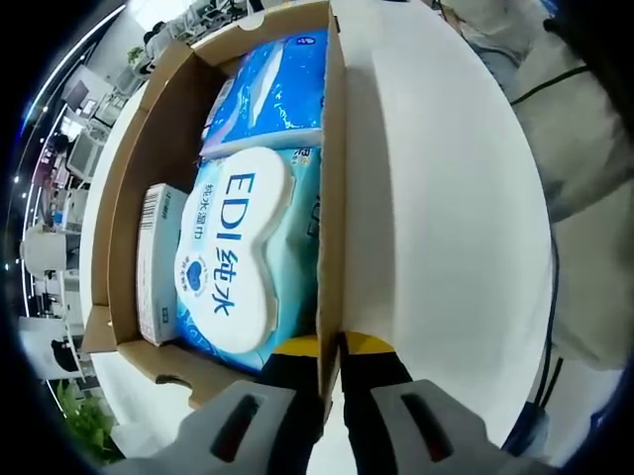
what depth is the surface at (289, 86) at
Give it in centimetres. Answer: Approximately 10.9 cm.
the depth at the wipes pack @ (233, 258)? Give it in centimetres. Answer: Approximately 9.3 cm.
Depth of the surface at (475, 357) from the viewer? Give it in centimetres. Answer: Approximately 11.1 cm.
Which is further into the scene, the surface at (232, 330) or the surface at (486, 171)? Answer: The surface at (486, 171).
